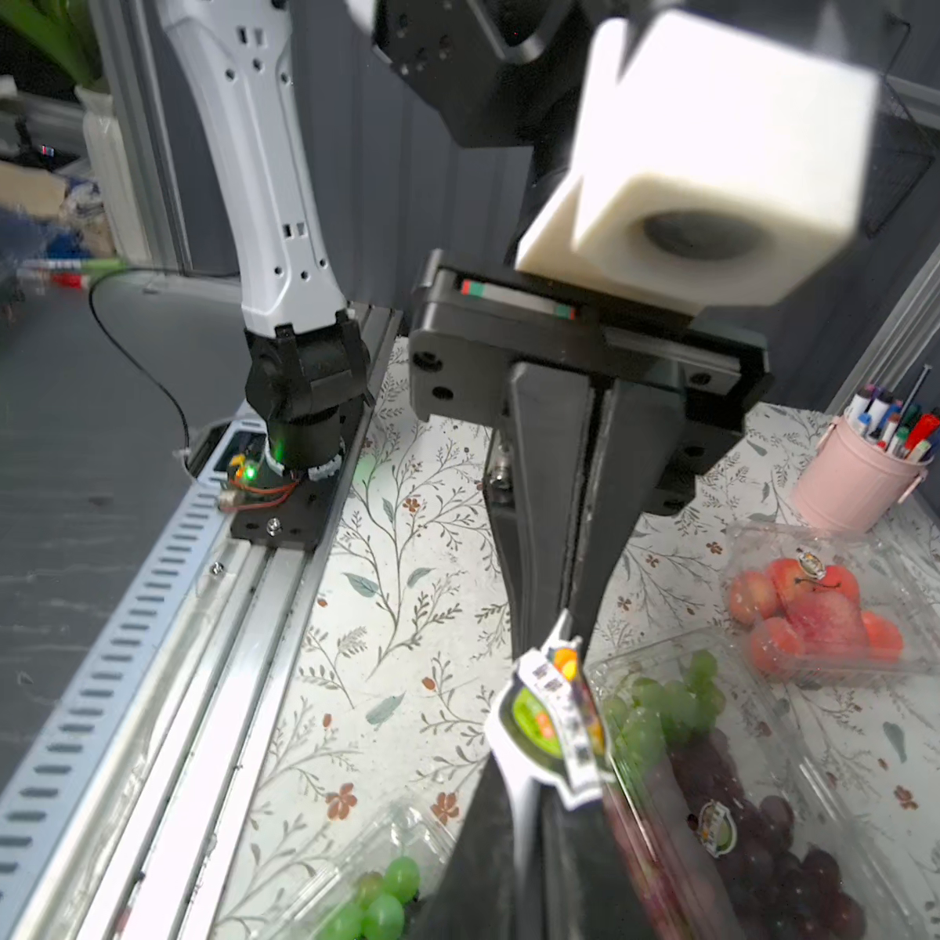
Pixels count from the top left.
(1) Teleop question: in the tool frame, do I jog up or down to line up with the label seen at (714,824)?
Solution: down
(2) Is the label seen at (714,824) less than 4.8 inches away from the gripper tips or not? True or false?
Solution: false
